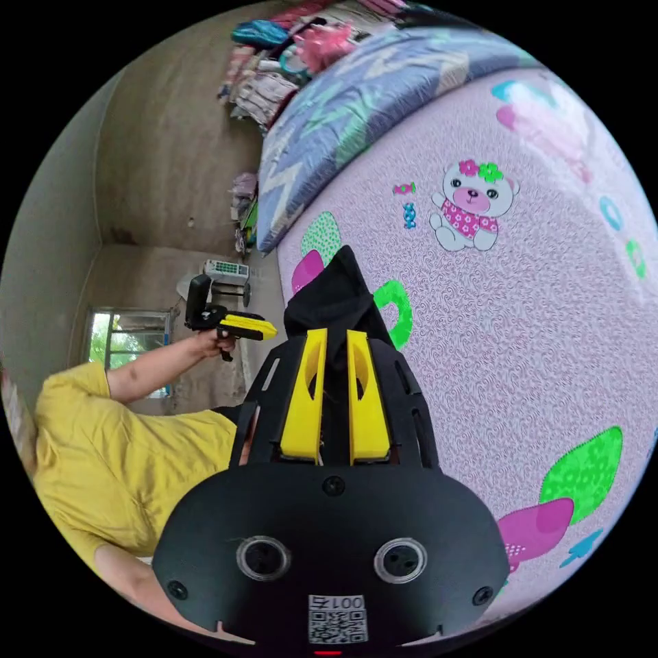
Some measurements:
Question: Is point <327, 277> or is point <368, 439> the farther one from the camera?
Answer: point <327, 277>

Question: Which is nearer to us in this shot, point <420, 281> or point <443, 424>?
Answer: point <443, 424>

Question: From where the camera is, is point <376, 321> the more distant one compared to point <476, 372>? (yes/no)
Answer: yes

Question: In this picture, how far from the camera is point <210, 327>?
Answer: about 14.4 inches

